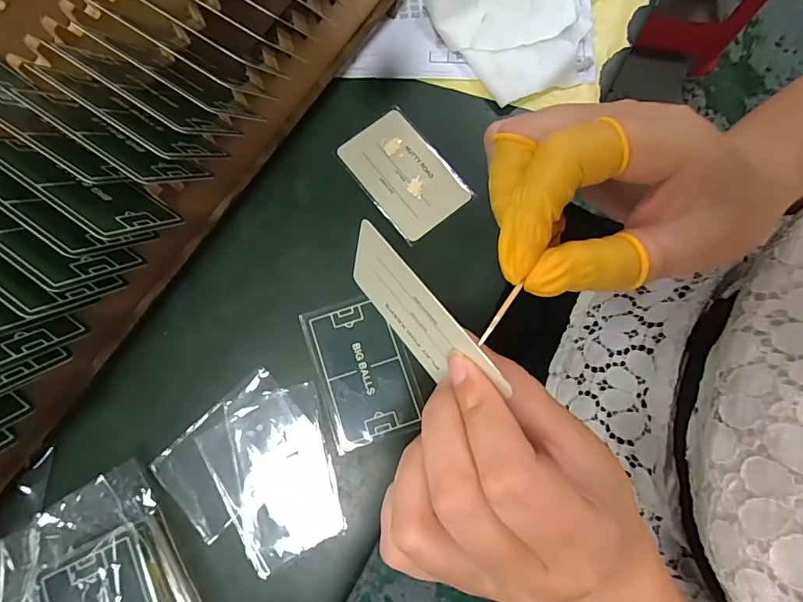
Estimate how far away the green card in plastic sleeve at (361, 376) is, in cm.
28.0
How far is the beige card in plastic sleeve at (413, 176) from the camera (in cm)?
30.7
